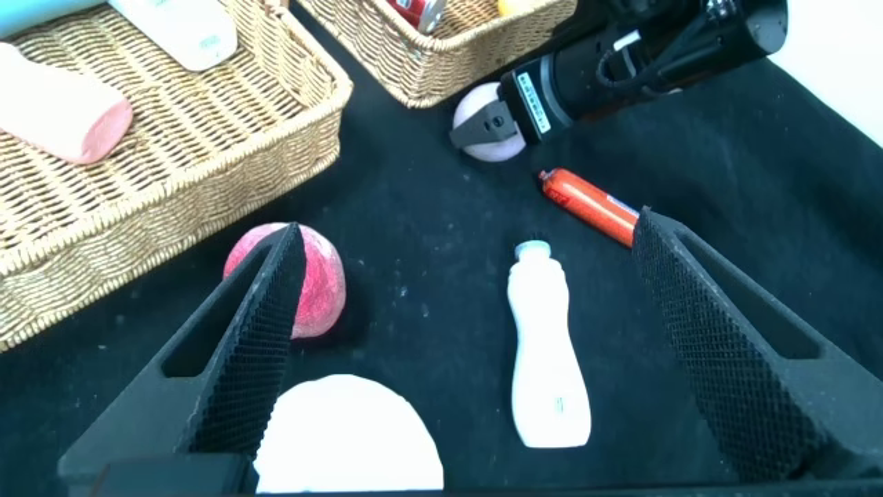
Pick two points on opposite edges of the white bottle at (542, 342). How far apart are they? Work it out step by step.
Actual size ≈ 13.6 cm
Edge pixels: (530, 242), (555, 446)
Size in the image = √((555 - 530)² + (446 - 242)²) = 206 px
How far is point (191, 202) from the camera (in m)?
0.253
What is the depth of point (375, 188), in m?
0.341
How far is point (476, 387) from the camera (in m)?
0.290
